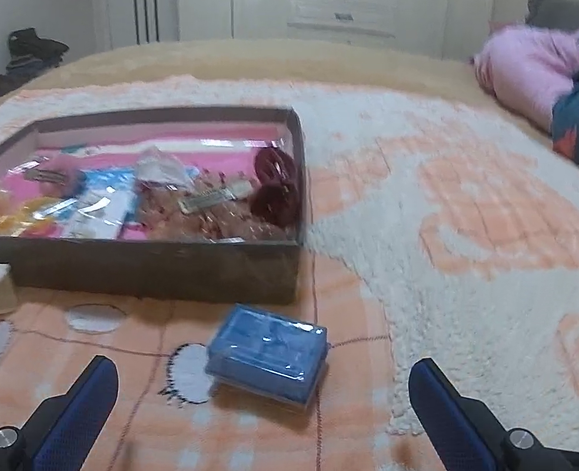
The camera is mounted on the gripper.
Between the spot at [42, 155] and the spot at [190, 404], what's the distance in cm? Just the number.
35.2
Depth estimate for the spot at [42, 155], please. (in cm) Just the number.
33.1
What distance separates the spot at [125, 87] from the camera in cm? Just the number.
57.5
Distance of the spot at [569, 345] from the lens in cm? Just the number.
15.3
Give the range difference of the spot at [213, 180] relative to the spot at [190, 404]. (in cm) Just the number.
10.5
Guess how far the spot at [296, 92] is from the lens. (in cm) Just the number.
52.0
Would you say the spot at [548, 77] lies more than 29 cm from where the camera is?
Yes.
